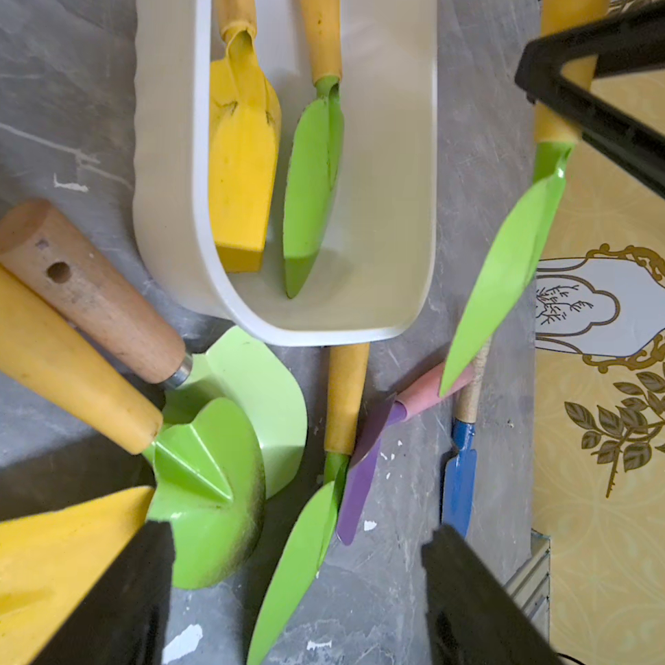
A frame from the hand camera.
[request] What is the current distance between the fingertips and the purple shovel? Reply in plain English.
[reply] Approximately 269 millimeters.
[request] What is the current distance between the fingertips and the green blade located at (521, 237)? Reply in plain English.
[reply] Approximately 151 millimeters.
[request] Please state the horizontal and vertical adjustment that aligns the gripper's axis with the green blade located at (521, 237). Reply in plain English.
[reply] Shift 96 millimeters to the right and 21 millimeters up.
